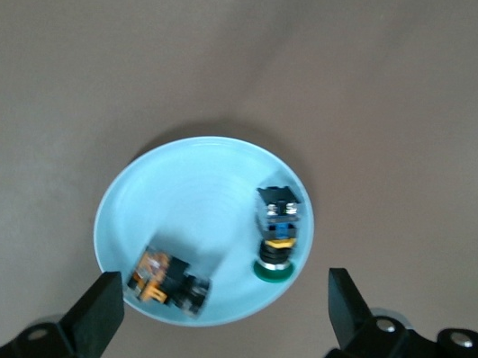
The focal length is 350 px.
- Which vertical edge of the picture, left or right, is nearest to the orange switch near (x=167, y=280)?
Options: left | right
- left
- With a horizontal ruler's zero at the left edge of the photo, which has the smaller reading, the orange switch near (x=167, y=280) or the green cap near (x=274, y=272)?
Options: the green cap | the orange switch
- the orange switch
